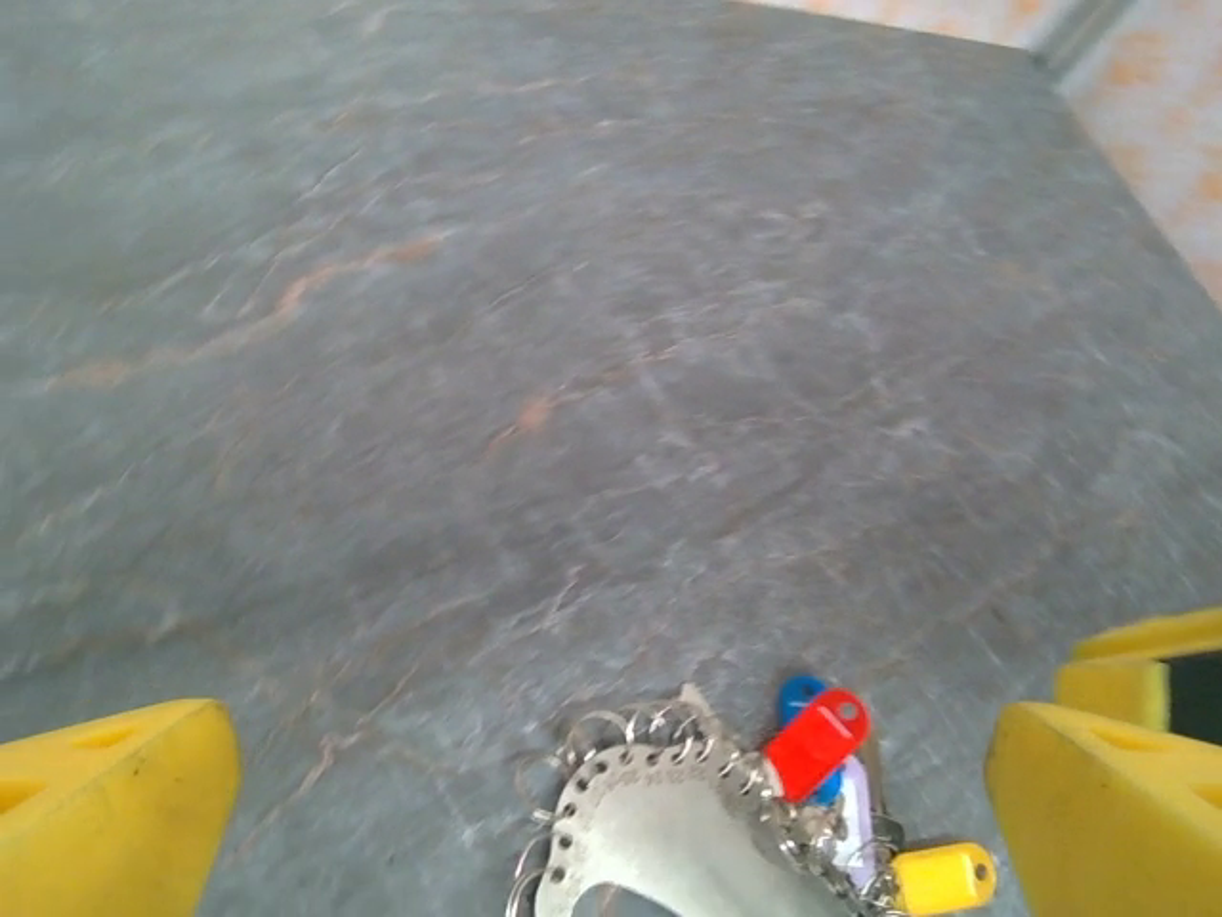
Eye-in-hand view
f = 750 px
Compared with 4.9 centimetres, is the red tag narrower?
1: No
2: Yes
2
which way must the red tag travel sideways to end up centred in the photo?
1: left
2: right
1
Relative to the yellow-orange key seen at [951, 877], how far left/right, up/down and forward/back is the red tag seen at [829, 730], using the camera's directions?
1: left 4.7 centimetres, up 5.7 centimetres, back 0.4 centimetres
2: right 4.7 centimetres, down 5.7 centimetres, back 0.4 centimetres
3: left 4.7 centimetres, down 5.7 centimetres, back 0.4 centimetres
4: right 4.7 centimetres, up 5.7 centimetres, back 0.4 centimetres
1
